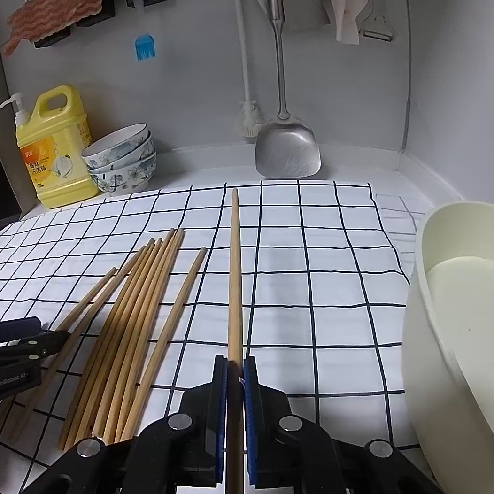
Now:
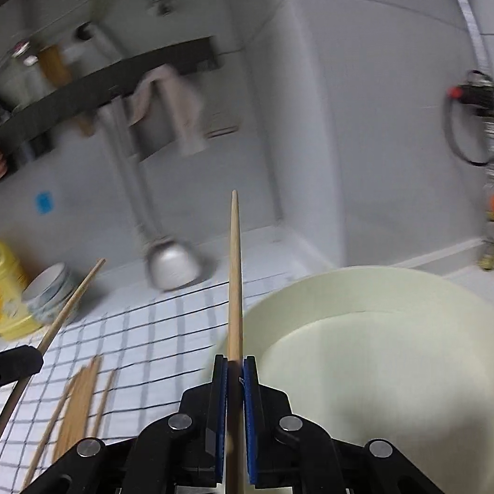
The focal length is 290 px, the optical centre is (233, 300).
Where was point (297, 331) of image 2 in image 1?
[455, 260]
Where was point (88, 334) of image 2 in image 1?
[165, 204]
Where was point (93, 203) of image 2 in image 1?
[203, 65]
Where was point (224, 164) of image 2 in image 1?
[365, 71]
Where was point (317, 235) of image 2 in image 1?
[465, 173]
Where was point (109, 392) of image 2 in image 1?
[195, 275]
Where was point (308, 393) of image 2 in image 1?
[477, 333]
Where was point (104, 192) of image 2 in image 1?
[220, 56]
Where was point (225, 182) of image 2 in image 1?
[361, 89]
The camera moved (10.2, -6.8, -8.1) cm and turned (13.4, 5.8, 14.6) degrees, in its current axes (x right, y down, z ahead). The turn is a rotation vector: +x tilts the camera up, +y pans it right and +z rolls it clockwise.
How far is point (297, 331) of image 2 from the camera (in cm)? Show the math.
Match in image 1: (455, 260)
Lens distortion: too large to triangulate
Estimated depth ≈ 31.5 cm
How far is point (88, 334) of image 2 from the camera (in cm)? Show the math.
Match in image 1: (165, 204)
Lens distortion: too large to triangulate
Estimated depth ≈ 44.1 cm
